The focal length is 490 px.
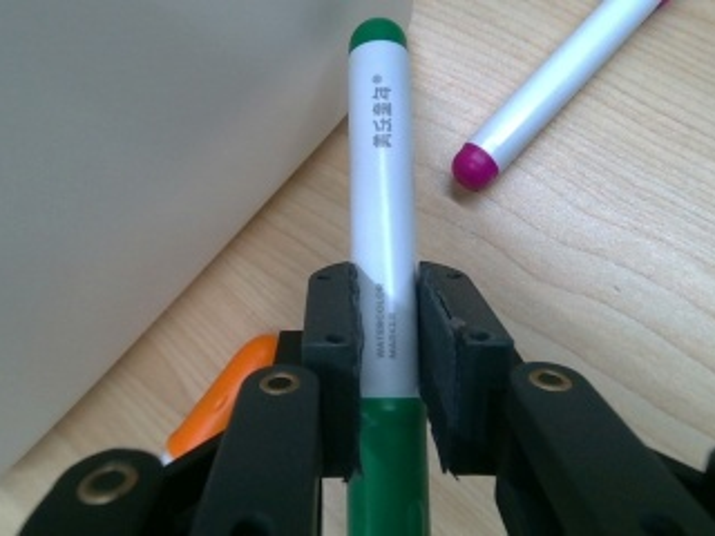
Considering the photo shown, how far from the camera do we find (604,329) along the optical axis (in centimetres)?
15.2

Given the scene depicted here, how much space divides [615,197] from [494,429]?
11.5 centimetres

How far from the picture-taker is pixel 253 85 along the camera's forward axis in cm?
12.4

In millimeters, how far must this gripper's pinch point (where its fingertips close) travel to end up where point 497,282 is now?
61

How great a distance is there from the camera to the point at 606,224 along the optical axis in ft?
0.520

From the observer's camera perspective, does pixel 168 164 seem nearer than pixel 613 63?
Yes

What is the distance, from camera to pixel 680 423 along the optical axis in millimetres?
144

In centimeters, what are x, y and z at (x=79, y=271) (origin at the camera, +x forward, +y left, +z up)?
(12.0, 7.0, -0.1)

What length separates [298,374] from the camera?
71 millimetres

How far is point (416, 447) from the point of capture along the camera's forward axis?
0.295 ft

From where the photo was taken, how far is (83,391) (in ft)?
0.534

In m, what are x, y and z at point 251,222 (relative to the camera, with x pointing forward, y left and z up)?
(0.174, 0.038, 0.017)

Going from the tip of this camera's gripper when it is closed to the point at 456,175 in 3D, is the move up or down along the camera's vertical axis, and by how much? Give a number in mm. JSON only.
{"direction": "up", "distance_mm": 37}

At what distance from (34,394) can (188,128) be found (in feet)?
0.308

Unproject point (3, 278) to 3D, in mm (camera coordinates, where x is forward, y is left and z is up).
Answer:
(102, 77, -2)

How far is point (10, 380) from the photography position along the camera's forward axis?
0.127 meters

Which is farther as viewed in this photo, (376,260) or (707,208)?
(707,208)

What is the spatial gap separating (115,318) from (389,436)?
0.326 ft

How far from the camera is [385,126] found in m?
0.108

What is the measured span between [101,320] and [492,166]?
12.8 cm

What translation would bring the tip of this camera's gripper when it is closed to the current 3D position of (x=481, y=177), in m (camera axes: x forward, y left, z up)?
(0.043, -0.034, 0.035)

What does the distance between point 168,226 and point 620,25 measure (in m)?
0.155

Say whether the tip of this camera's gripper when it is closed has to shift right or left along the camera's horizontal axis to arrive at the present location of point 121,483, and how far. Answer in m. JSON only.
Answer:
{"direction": "left", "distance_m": 0.034}

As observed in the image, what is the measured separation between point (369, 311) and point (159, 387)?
0.343 ft

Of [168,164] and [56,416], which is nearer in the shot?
[168,164]
